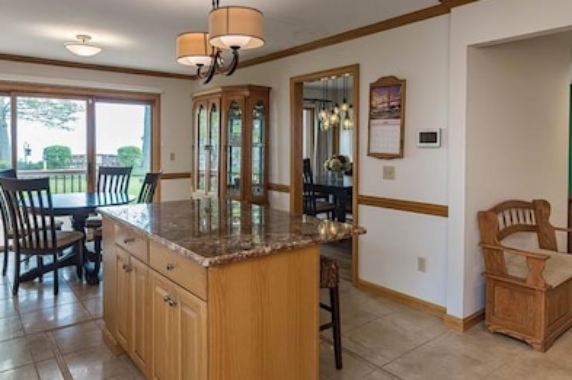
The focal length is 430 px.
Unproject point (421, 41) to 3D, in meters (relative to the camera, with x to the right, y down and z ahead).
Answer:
(1.07, -1.18, 3.33)

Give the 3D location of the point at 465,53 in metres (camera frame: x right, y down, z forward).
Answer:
(1.26, -0.97, 2.97)

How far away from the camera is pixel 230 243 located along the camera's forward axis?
6.23ft

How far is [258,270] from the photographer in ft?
6.18

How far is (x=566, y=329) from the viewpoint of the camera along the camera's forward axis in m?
3.14

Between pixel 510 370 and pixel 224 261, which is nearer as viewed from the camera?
pixel 224 261

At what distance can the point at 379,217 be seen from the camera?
3.84m

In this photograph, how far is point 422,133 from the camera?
11.0 feet

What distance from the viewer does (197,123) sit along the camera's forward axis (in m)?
5.85

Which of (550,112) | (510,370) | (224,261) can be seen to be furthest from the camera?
(550,112)

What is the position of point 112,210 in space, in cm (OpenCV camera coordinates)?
(-110, 12, 276)

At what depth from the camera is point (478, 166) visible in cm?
317

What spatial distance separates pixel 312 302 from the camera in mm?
2105

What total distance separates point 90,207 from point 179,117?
8.80ft

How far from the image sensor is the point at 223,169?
5260 millimetres

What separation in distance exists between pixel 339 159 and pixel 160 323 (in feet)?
13.3

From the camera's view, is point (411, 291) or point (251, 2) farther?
point (411, 291)

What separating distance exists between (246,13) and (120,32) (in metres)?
2.23

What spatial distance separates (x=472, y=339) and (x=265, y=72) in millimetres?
3501

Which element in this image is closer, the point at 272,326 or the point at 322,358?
the point at 272,326

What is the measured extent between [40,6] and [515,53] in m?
3.75

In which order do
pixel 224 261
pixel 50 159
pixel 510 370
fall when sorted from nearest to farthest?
pixel 224 261
pixel 510 370
pixel 50 159

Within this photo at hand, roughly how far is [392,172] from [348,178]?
2.03 metres
